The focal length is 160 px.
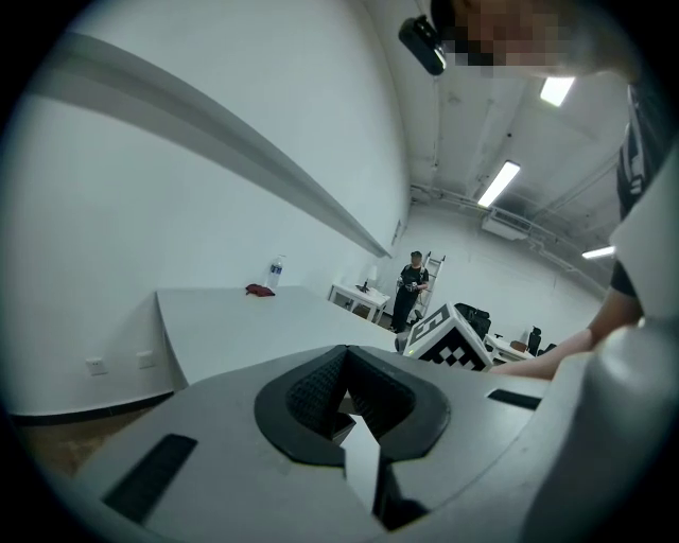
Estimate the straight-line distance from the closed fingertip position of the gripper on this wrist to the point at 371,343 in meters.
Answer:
0.69

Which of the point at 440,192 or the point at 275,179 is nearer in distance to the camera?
the point at 275,179

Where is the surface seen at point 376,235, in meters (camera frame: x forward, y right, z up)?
(1.830, 0.419, 0.399)

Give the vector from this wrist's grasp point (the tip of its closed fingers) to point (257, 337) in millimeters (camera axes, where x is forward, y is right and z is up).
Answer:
(359, -279, -169)

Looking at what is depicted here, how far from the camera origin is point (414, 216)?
327.7cm

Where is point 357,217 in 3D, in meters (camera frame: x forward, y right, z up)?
(1.254, 0.135, 0.421)

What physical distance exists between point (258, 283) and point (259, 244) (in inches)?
8.91

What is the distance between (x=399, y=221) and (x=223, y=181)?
9.030ft

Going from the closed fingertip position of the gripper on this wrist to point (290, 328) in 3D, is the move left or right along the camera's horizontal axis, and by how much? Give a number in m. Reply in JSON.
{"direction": "left", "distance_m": 0.208}

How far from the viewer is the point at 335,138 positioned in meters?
0.71

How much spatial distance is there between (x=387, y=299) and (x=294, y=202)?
1429 mm

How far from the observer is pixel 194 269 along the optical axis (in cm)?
51.5

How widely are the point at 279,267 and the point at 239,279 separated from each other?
24.1cm

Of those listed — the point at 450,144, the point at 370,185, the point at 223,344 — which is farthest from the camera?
the point at 450,144

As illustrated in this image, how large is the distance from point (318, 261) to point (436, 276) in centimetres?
265.4

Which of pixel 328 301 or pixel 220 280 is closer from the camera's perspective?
pixel 220 280

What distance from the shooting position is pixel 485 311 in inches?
99.58

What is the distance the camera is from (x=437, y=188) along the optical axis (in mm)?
2421

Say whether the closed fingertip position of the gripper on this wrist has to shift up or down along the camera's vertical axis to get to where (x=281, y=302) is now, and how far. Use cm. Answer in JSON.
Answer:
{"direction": "down", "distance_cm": 11.6}

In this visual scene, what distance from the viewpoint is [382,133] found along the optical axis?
3.625ft

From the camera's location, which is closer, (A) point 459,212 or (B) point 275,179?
(B) point 275,179

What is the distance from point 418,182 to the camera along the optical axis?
2517 millimetres

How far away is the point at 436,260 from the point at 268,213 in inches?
126.82

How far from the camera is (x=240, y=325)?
48.7cm

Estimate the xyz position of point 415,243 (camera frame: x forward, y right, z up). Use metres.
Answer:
(3.231, 1.609, 0.572)

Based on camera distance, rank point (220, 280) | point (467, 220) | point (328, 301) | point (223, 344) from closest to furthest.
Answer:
point (223, 344) < point (220, 280) < point (328, 301) < point (467, 220)

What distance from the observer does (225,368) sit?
11.98 inches
